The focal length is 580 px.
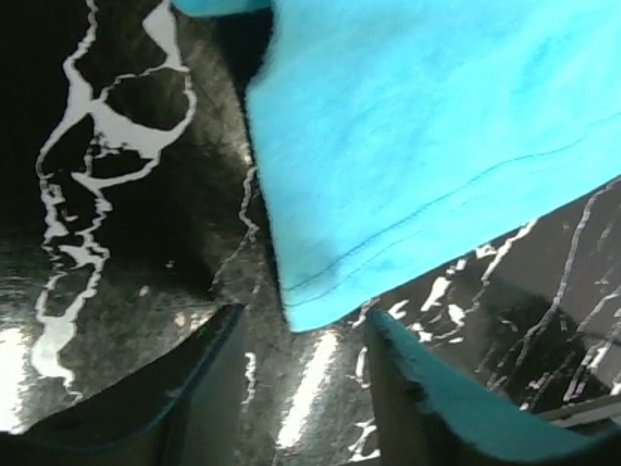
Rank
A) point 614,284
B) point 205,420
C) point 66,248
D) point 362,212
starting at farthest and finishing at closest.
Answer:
point 614,284
point 362,212
point 66,248
point 205,420

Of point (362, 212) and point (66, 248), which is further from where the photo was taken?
point (362, 212)

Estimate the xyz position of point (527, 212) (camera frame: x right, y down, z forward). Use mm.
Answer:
(74, -7, 198)

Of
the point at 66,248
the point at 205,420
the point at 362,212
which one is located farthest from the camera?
the point at 362,212

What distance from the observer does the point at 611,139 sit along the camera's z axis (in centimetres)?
19.7

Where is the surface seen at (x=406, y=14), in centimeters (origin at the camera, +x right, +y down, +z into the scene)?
(1.9, -4.3, 11.6)

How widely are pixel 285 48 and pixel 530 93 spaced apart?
8.4cm

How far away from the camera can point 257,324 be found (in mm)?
166

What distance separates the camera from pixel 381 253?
0.170m

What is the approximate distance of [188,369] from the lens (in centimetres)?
9.8

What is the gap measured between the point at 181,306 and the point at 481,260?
0.110 metres

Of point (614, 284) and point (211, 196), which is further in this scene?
point (614, 284)

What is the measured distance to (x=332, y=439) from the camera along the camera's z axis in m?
0.221

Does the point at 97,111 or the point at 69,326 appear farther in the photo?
the point at 69,326

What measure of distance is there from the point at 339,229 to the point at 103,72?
72 mm

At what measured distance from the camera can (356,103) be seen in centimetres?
13.3

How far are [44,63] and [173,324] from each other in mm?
72

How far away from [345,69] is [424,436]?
7.7 centimetres

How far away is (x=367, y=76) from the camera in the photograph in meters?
0.127

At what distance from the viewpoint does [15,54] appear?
9.9 centimetres

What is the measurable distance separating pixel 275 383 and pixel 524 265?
0.107 metres

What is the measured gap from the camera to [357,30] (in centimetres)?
11.4

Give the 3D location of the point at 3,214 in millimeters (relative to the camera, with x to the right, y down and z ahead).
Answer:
(-59, -4, 113)
